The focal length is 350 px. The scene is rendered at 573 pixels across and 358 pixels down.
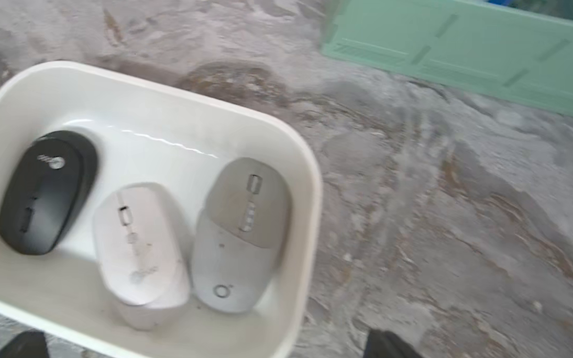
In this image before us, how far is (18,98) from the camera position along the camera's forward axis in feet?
0.761

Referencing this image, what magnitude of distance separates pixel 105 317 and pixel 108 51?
23.2 centimetres

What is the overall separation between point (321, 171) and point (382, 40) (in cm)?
12.2

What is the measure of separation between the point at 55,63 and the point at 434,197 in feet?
1.080

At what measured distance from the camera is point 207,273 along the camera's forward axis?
25.5cm

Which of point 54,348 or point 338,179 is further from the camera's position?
point 338,179

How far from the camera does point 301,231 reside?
252 millimetres

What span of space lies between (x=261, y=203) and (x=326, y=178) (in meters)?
0.075

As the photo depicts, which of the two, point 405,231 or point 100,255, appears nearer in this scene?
point 100,255

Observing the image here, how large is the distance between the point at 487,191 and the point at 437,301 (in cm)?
10.3

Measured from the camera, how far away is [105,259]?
236 mm

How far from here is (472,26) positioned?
30.8 centimetres

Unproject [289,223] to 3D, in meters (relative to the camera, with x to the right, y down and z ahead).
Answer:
(-0.001, 0.031, 0.281)

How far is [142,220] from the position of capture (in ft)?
0.831

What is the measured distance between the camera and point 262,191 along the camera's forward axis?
277 millimetres

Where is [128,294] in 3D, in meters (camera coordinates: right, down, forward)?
(-0.111, 0.076, 0.233)

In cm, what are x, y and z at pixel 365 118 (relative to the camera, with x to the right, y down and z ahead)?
(6.9, -5.4, 34.9)

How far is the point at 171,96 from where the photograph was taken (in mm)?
252

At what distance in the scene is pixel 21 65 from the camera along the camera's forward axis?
295mm

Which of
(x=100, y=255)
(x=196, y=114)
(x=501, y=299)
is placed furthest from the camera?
(x=501, y=299)

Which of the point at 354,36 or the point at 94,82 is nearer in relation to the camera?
the point at 94,82

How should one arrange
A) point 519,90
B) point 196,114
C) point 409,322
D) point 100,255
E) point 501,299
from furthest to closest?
point 519,90 → point 501,299 → point 409,322 → point 196,114 → point 100,255
